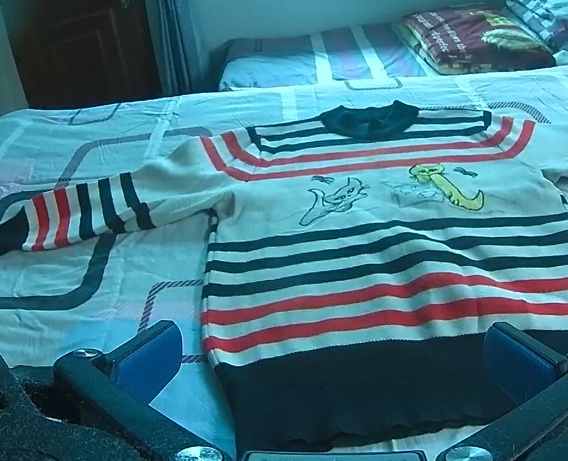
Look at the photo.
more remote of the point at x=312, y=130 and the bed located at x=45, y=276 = point at x=312, y=130
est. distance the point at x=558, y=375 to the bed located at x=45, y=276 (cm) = 55.9
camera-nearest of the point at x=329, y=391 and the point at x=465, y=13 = point at x=329, y=391
